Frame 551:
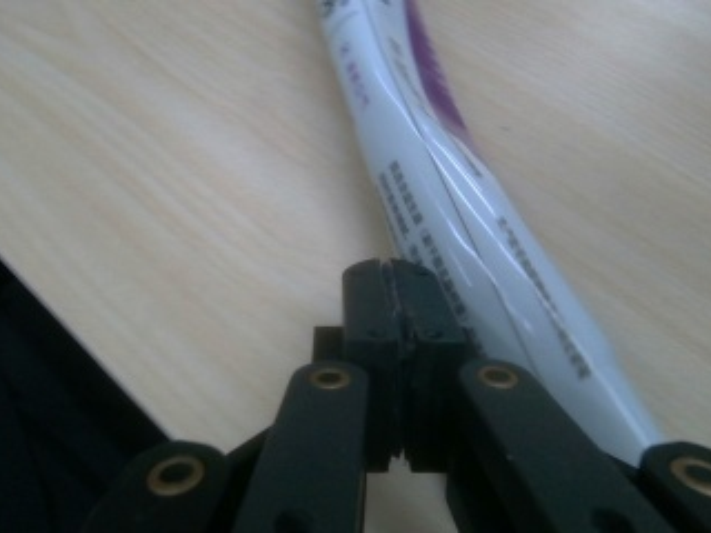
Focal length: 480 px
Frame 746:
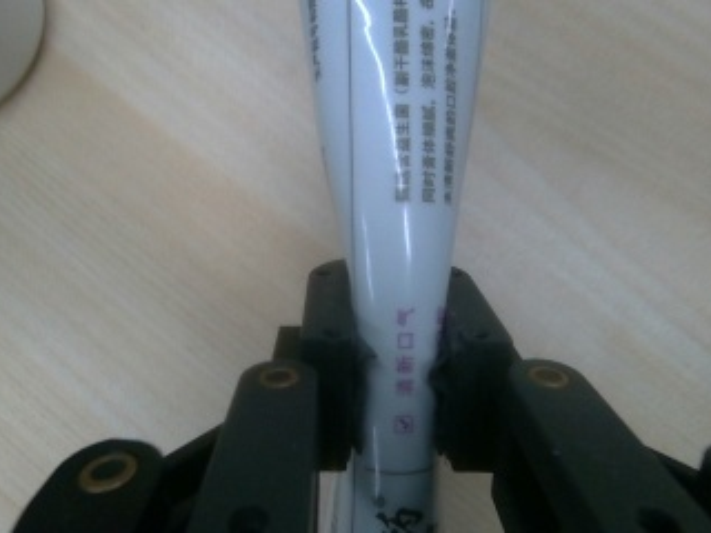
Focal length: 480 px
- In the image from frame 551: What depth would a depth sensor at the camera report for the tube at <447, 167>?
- 9.4cm
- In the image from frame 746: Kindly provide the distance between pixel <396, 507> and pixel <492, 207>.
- 9.0cm
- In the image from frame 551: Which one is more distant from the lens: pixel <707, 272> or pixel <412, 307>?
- pixel <707, 272>
